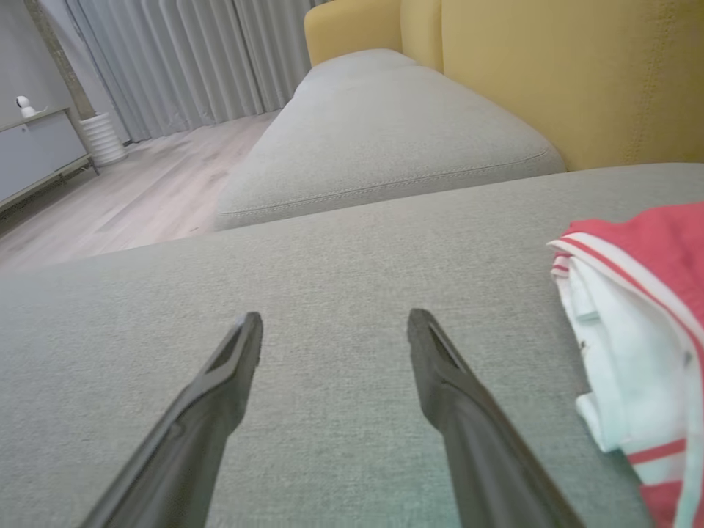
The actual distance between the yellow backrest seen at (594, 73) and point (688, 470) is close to 1.7 feet.
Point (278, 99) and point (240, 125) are 1.6 feet apart.
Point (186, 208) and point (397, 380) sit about 5.4 feet from each other.
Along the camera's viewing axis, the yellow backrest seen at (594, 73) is 1.6 feet out.
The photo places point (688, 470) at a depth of 0.3 feet.
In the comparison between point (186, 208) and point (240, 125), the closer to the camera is point (186, 208).
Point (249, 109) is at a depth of 11.1 feet.
